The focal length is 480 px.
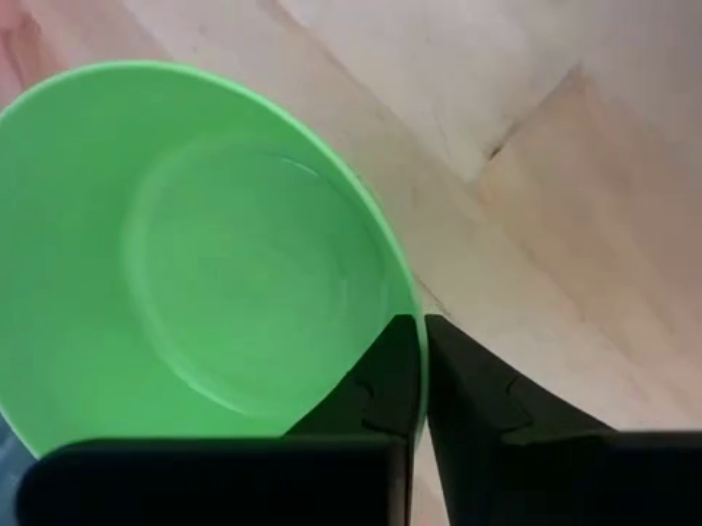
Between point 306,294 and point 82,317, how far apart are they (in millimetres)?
69

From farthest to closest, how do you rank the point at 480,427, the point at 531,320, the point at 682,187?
the point at 531,320
the point at 682,187
the point at 480,427

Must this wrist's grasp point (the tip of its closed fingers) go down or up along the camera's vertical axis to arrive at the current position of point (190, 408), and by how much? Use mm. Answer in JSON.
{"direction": "down", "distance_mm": 29}

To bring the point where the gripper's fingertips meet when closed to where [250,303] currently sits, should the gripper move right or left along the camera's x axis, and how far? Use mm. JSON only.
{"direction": "left", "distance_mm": 49}

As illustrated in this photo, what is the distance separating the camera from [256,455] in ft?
0.113

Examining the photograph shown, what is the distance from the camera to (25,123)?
11.8 cm

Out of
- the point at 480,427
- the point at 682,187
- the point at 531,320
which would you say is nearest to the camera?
the point at 480,427

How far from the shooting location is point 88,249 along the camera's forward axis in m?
0.149

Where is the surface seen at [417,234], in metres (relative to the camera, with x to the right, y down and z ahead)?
(0.022, -0.009, 0.154)

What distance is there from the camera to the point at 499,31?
0.419 ft

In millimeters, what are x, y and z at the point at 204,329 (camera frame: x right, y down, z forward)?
(-47, 22, 159)

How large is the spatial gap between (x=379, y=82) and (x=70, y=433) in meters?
0.138

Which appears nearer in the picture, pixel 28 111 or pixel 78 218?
pixel 28 111

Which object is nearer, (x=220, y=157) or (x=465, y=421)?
(x=465, y=421)

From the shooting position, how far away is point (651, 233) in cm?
11.8

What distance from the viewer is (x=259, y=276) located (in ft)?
0.493

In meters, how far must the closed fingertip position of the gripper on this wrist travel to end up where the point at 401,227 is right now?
0.057

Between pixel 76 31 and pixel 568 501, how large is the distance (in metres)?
0.267

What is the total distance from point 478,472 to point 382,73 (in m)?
0.121

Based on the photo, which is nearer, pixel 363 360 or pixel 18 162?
pixel 363 360

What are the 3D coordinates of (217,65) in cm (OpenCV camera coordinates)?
(-5.1, -7.6, 18.5)

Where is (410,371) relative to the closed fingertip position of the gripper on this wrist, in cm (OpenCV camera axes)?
(-0.8, -0.1, -3.2)

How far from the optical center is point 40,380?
0.459ft

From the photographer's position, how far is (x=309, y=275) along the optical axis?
0.474ft

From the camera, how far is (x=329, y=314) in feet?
0.474

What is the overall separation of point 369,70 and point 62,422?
0.138 meters

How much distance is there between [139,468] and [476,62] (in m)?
0.131
